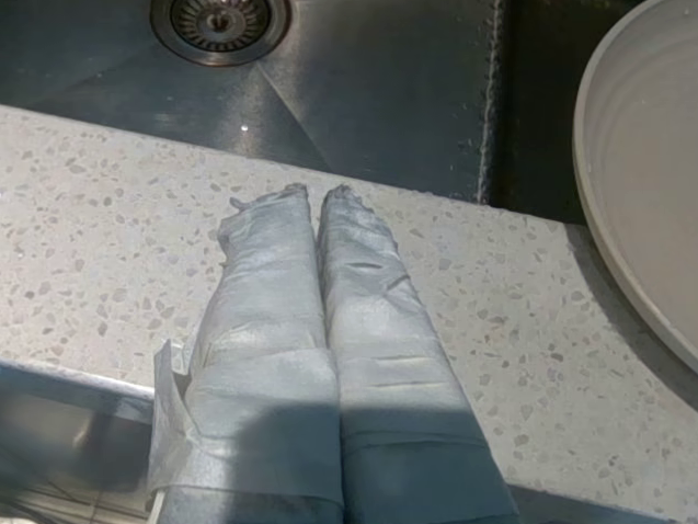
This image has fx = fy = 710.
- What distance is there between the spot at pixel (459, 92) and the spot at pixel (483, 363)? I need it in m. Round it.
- 0.38 m.
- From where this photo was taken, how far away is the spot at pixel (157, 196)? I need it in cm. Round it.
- 26 cm.
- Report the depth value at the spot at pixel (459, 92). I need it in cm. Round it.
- 58 cm.
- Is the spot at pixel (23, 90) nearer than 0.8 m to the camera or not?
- Yes.
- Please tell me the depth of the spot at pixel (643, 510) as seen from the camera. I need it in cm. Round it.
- 23 cm.
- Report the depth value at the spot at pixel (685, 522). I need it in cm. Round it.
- 23 cm.
